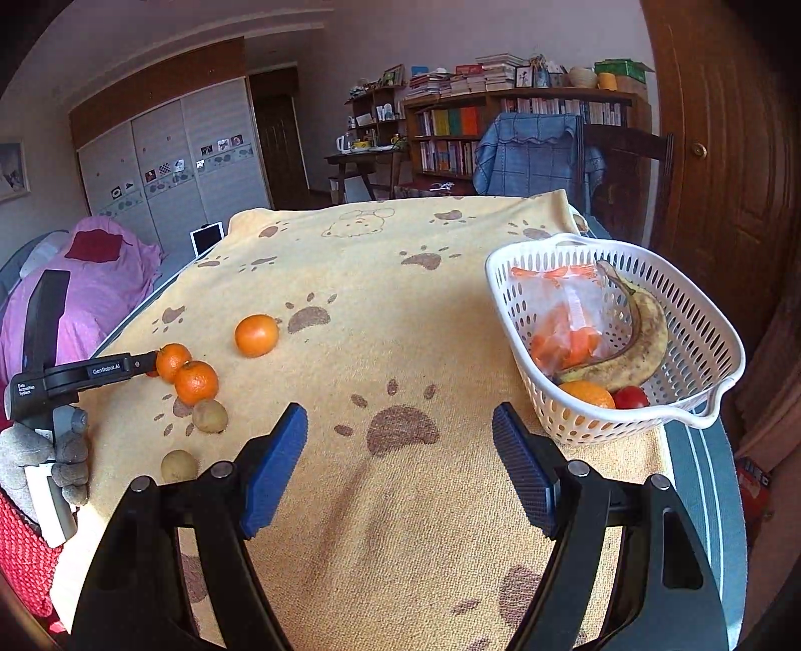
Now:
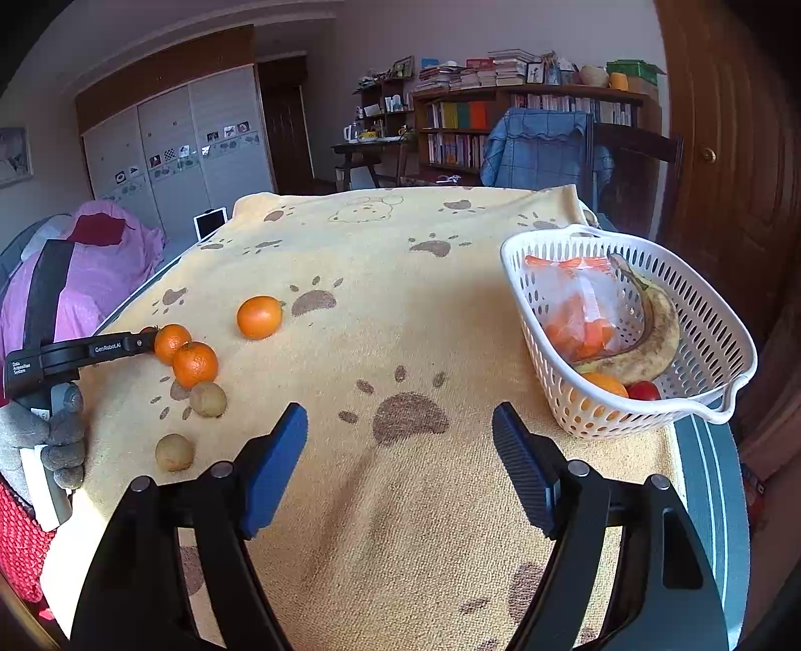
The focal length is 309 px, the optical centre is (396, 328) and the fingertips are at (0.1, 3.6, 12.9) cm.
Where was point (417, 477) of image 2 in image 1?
[409, 486]
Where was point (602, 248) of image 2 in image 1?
[588, 255]
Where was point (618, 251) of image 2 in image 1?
[604, 257]
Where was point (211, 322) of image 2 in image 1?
[210, 340]
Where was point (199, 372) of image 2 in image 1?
[200, 389]
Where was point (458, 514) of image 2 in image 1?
[449, 520]
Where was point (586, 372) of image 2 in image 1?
[572, 380]
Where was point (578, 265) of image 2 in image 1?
[565, 274]
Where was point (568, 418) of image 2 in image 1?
[553, 426]
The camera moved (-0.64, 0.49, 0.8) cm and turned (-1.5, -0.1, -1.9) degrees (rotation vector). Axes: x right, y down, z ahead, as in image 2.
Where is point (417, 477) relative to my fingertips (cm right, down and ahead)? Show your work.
Same point in image 1: (409, 486)
Lens distortion: small
With the camera's turn undone = (409, 486) rotated by (1.5, 0.1, 1.9) degrees = (404, 476)
Disparity in x = 404 - 417 = -13 px
Pixels from centre = 404 - 396 = 8 px
Depth = (focal length · move right - pixels from centre · move ahead) / disparity = (309 · (-0.64) - 8 · 0.8) / (-13) = (-197.76 - 6.4) / (-13) = -204.16 / (-13) = 15.7 cm
Right of the camera ≈ 1.1 cm
Down from the camera ≈ 8.2 cm
Offset = (right, down, depth) - fingertips = (1.1, 8.2, 15.7) - (0.1, 3.6, 12.9) = (1.0, 4.6, 2.8) cm
Between the fingers? no
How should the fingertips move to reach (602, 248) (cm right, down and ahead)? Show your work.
Same point in image 1: (588, 255)
Lens distortion: too large to triangulate
Depth by eye ≈ 20.7 cm
Right of the camera ≈ 16.9 cm
Down from the camera ≈ -6.6 cm
Offset = (right, down, depth) - fingertips = (16.9, -6.6, 20.7) - (0.1, 3.6, 12.9) = (16.8, -10.2, 7.8) cm
Between the fingers? no
